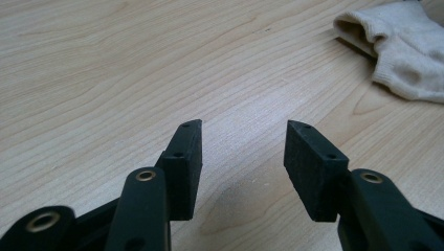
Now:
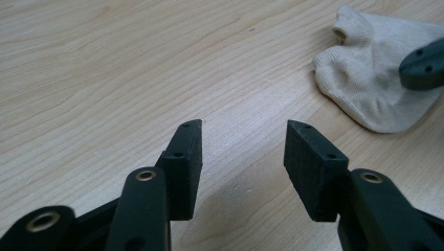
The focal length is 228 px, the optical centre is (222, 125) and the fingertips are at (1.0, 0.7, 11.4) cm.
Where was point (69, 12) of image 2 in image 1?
[89, 6]
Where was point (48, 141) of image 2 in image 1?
[71, 130]
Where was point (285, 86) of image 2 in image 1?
[301, 85]
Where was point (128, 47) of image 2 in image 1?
[147, 42]
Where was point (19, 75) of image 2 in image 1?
[42, 66]
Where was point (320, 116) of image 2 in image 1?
[336, 115]
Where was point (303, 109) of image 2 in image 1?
[318, 108]
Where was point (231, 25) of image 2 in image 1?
[248, 24]
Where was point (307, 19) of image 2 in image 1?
[323, 20]
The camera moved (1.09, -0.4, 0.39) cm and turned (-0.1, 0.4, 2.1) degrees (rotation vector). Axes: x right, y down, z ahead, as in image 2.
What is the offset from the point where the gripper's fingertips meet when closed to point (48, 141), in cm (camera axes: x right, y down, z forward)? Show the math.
Same point in image 1: (71, 130)
Lens distortion: small
With the camera's turn undone = (71, 130) rotated by (0.1, -0.4, -2.1) degrees = (69, 135)
Disparity in x = 69 - 48 = 21 px
Pixels from centre = 69 - 222 = -153 px
Depth = (focal length × move right - pixels from centre × move ahead) / disparity = (228 × 1.09 - (-153) × 0.39) / 21 = (248.52 - (-59.67)) / 21 = 308.19 / 21 = 14.7 cm
Right of the camera = (x - centre x) × depth / focal length = (48 - 222) × 14.7 / 228 = -11.2 cm
Down from the camera = (y - centre y) × depth / focal length = (141 - 125) × 14.7 / 228 = 1.0 cm
Offset = (right, down, depth) - fingertips = (-11.2, 1.0, 14.7) - (1.0, 0.7, 11.4) = (-12.2, 0.3, 3.3) cm
Between the fingers? no
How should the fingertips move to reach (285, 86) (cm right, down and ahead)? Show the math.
Same point in image 1: (301, 85)
Lens distortion: small
With the camera's turn undone = (301, 85) rotated by (0.1, -0.4, -2.1) degrees = (298, 82)
Disparity in x = 298 - 285 = 13 px
Pixels from centre = 298 - 222 = 76 px
Depth = (focal length × move right - pixels from centre × move ahead) / disparity = (228 × 1.09 - 76 × 0.39) / 13 = (248.52 - 29.64) / 13 = 218.88 / 13 = 16.8 cm
Right of the camera = (x - centre x) × depth / focal length = (285 - 222) × 16.8 / 228 = 4.6 cm
Down from the camera = (y - centre y) × depth / focal length = (86 - 125) × 16.8 / 228 = -2.9 cm
Offset = (right, down, depth) - fingertips = (4.6, -2.9, 16.8) - (1.0, 0.7, 11.4) = (3.6, -3.6, 5.4) cm
Between the fingers? no
